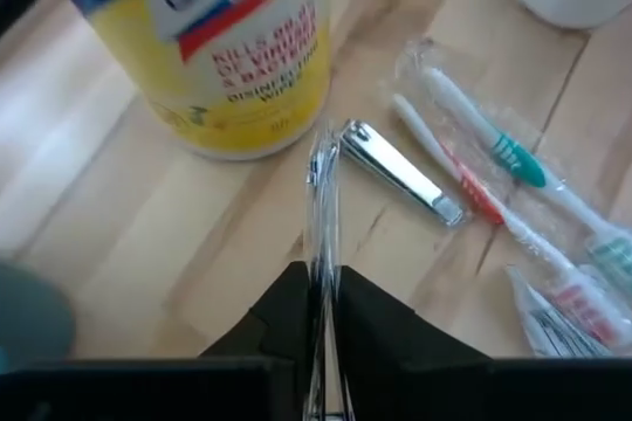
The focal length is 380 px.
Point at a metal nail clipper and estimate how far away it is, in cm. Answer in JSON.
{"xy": [399, 174], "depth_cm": 20.4}
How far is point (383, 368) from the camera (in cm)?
6.5
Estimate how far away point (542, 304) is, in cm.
15.7
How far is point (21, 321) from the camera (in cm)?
15.9
